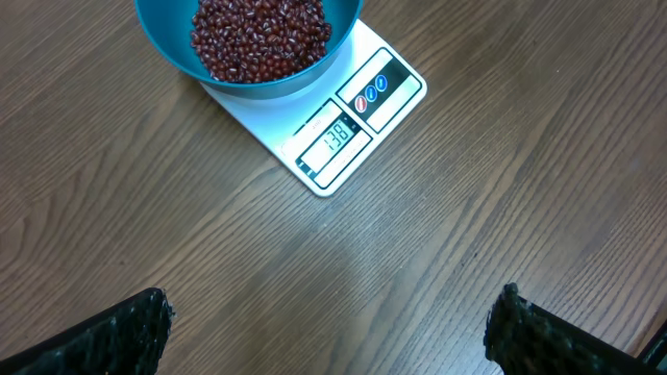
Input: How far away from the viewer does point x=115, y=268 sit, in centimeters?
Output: 30.7
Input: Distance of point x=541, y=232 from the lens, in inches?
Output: 12.7
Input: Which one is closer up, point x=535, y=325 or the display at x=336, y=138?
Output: point x=535, y=325
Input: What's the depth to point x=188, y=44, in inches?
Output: 11.4
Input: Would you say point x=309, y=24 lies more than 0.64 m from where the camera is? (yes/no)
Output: no
